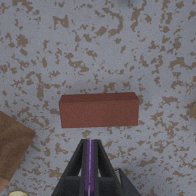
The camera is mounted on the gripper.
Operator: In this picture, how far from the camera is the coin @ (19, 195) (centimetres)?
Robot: 16.8 cm.
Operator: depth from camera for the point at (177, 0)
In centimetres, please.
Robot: 10.9 cm.
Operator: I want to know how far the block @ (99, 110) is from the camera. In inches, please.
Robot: 4.6 in.
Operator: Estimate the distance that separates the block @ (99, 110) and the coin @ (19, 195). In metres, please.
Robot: 0.130 m.
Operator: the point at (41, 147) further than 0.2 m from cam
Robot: No.
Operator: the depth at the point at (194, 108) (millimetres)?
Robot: 135 mm.
